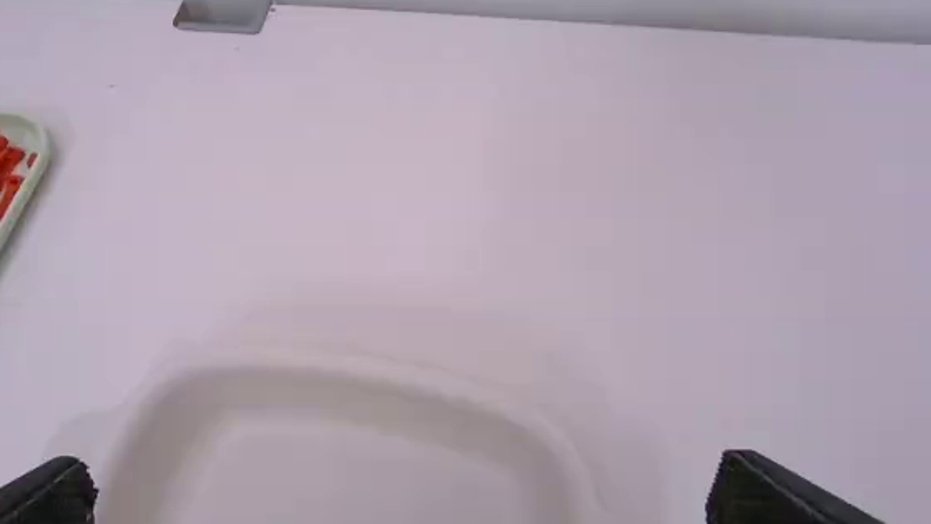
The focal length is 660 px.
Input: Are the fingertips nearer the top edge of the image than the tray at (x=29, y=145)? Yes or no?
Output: No.
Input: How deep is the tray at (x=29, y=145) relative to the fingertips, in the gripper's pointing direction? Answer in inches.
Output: Still 12.1 inches.
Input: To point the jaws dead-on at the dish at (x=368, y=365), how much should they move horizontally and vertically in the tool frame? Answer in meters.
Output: Go 0.015 meters left and 0.089 meters down.
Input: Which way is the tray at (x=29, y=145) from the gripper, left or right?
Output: Left, no doubt.
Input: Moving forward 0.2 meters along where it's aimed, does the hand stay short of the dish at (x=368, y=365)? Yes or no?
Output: no
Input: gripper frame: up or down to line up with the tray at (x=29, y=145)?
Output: Shift down.
